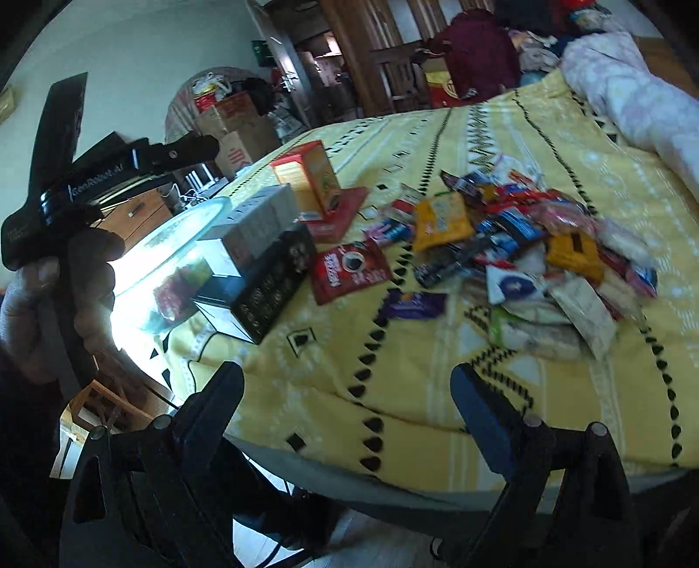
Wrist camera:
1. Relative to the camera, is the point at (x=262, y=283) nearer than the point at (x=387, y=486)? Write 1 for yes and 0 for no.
0
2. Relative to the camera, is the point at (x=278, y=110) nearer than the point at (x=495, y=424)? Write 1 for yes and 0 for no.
0
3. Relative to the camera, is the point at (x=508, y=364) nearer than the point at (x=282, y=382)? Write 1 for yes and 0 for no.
1
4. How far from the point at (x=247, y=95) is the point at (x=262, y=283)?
Around 198.1 centimetres
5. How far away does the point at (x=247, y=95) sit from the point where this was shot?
Around 150.7 centimetres
